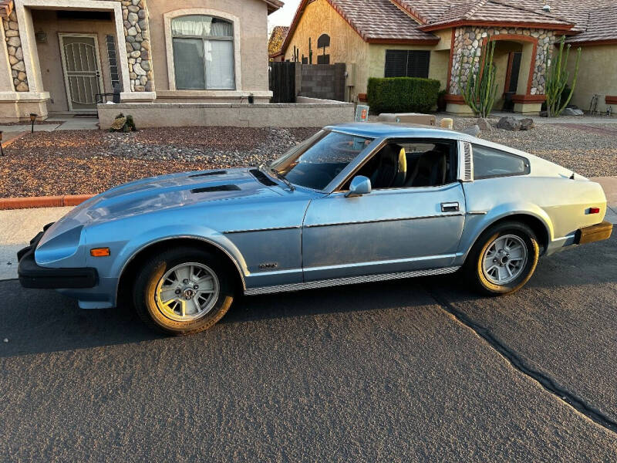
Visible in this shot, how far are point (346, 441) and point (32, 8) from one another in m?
15.0

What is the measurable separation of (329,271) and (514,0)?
84.0 ft

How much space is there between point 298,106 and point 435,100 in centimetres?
895

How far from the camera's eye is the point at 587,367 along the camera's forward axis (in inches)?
132

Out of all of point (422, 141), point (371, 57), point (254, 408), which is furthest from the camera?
point (371, 57)

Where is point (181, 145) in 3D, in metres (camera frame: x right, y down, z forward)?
(-2.75, -1.87, 10.79)

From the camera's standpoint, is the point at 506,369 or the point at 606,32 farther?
the point at 606,32

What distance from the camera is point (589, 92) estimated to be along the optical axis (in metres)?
22.1

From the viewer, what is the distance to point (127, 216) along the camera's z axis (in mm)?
3604

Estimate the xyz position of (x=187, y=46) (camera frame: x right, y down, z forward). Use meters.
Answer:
(-3.62, -5.54, 14.92)

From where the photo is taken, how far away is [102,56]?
15.5m

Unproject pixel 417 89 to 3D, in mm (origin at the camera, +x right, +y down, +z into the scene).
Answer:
(4336, -5623, 19766)

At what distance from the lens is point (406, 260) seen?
410cm

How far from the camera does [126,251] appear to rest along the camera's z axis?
11.3 feet

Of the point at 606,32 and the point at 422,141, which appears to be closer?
the point at 422,141

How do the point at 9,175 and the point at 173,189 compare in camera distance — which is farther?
the point at 9,175

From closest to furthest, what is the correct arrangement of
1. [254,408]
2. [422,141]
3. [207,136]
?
1. [254,408]
2. [422,141]
3. [207,136]

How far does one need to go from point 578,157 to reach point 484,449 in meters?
10.4

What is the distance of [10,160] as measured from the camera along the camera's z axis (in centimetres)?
903

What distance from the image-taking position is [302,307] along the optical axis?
4.24 metres

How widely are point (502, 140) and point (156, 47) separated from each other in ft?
33.5

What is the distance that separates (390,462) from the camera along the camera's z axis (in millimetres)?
2520

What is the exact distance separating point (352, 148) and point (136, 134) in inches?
348
